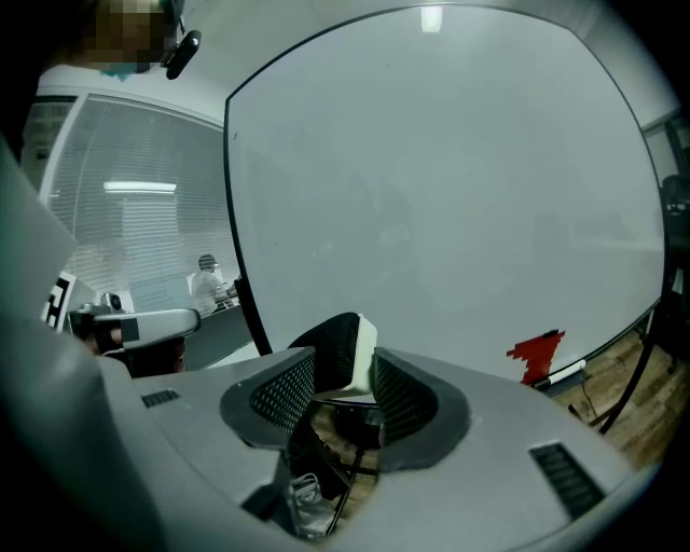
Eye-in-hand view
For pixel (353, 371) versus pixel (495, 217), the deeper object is pixel (495, 217).
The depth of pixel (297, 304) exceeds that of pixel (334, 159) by 64 mm.
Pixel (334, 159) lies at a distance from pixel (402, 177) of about 102 mm.
